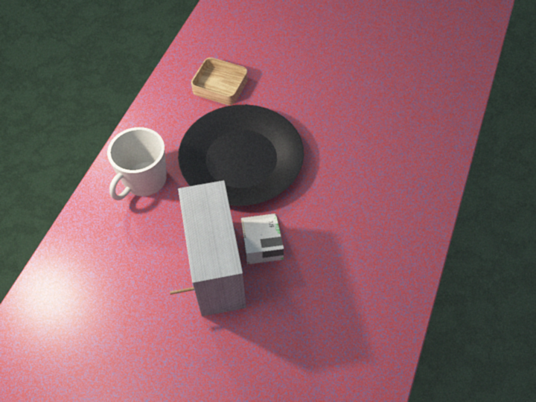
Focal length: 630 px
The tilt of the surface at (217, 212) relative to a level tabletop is 0 degrees.
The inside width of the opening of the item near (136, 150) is 0.09 m.
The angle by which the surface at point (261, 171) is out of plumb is 90 degrees.
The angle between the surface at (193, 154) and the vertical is 68 degrees.
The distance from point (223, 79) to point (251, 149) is 0.19 m.
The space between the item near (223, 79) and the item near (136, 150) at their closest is 0.17 m.
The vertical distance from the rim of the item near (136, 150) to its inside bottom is 0.08 m.
